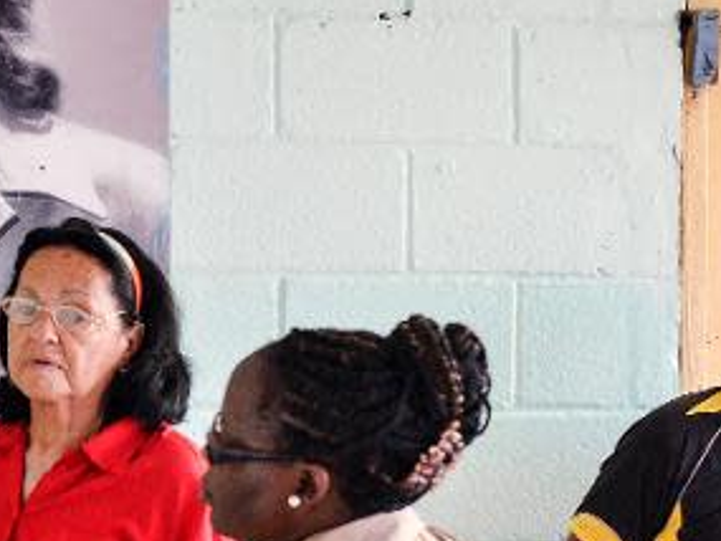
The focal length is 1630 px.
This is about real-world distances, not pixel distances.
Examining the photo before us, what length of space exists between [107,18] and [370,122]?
0.48 metres

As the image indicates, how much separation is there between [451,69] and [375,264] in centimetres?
36

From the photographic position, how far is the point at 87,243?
198 centimetres

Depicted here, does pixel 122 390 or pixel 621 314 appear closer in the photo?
pixel 122 390

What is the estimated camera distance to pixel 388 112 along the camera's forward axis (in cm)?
282

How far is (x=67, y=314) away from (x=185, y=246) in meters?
0.78

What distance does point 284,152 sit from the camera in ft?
9.07

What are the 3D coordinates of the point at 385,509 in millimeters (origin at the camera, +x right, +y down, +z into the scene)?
(23, 213, 1464)

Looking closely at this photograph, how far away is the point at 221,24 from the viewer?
8.99 ft

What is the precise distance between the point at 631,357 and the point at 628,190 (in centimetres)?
29

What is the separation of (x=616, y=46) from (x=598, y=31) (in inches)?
1.6

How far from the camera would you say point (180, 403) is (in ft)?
6.58

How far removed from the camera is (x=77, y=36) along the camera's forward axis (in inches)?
105

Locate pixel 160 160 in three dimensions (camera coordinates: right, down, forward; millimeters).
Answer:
(-328, -181, 2685)

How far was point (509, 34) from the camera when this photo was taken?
2.89 m

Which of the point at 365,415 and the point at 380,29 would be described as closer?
the point at 365,415

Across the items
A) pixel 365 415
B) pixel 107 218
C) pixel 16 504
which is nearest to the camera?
pixel 365 415

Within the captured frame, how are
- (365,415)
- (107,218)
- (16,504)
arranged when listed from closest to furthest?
(365,415) → (16,504) → (107,218)

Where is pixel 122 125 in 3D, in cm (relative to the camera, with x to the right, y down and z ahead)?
(-39, -24, 267)

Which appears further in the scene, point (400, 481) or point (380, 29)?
point (380, 29)

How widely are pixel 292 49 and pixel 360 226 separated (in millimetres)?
317

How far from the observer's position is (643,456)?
2504 millimetres

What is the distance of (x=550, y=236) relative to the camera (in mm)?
2893
